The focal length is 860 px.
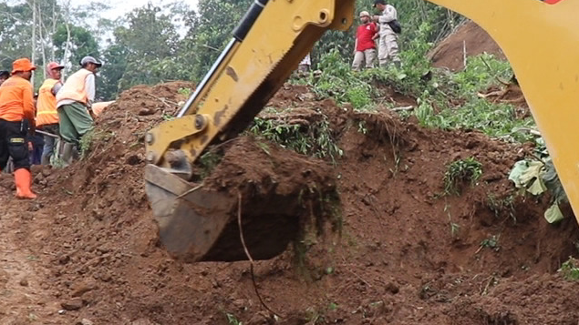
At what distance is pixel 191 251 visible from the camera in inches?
196

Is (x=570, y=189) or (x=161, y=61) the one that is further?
(x=161, y=61)

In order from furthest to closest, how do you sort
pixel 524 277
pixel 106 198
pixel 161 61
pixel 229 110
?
pixel 161 61, pixel 106 198, pixel 524 277, pixel 229 110

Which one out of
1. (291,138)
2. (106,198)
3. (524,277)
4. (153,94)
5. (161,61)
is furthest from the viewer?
(161,61)

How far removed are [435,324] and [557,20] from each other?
1834 mm

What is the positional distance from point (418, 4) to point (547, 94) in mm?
20941

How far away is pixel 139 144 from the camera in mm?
8871

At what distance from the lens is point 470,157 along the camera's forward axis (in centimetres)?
673

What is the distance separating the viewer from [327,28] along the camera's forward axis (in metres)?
4.07

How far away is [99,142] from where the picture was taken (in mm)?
9547

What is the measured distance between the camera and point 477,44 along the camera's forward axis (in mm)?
21361

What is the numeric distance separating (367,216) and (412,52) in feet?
18.8

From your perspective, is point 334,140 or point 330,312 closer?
point 330,312

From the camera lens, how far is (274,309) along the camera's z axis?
576 cm

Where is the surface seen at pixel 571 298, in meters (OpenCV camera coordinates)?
(1.45, 0.70, 4.36)

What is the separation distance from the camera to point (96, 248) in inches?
283

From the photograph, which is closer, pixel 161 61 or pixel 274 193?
pixel 274 193

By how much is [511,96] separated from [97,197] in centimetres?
451

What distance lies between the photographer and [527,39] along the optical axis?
3104 millimetres

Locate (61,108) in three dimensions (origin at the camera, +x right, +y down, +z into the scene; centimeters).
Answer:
(-270, -65, 1047)

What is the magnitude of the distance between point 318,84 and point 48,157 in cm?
470

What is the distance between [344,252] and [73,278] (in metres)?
2.15

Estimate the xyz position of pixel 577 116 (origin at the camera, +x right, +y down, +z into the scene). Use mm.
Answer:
(1005, -162, 2931)
